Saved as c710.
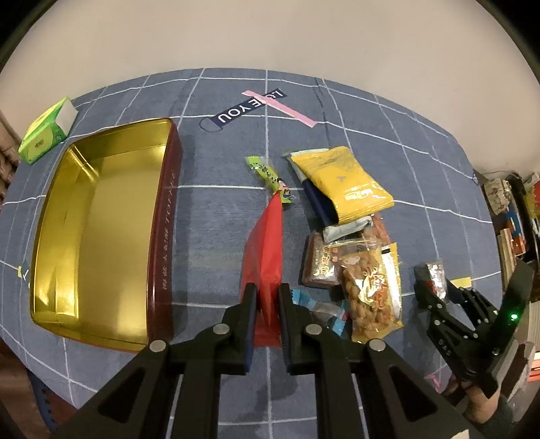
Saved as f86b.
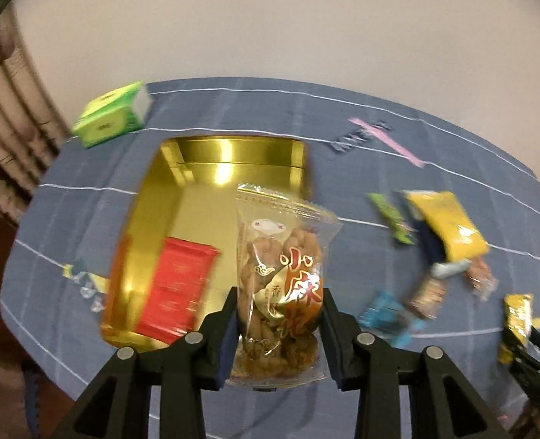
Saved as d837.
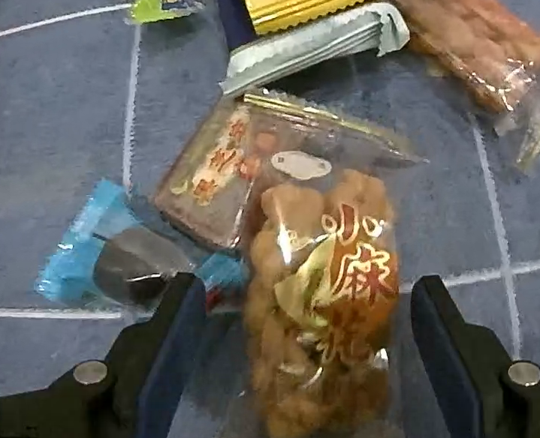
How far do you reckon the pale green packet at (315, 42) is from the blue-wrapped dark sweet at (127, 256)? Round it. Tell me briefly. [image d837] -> Roughly 3 in in a straight line.
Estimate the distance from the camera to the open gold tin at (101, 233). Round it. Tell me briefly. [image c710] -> Maybe 7 in.
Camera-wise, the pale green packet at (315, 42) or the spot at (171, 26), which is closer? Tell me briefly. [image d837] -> Going with the pale green packet at (315, 42).
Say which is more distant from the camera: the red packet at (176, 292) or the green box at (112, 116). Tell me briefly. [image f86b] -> Farther: the green box
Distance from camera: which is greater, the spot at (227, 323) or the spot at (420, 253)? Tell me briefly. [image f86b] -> I'd go with the spot at (420, 253).
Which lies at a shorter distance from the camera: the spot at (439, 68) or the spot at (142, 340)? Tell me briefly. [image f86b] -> The spot at (142, 340), I think.
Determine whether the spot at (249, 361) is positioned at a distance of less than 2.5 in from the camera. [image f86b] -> no
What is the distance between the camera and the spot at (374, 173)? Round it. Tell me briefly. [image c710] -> Estimated at 10 in.
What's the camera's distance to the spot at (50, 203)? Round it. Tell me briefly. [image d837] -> Estimated at 6 in.
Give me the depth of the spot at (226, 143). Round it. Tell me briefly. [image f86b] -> Approximately 10 in.
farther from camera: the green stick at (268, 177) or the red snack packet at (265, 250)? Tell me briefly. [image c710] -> The green stick lies farther out.
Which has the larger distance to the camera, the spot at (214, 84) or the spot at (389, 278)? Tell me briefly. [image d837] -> The spot at (214, 84) lies farther out.
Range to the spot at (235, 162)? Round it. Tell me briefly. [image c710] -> Around 9 in.
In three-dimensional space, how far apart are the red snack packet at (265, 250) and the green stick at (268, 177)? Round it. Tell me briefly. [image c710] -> 4 in
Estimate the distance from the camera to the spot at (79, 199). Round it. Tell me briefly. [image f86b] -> 11 in, roughly.
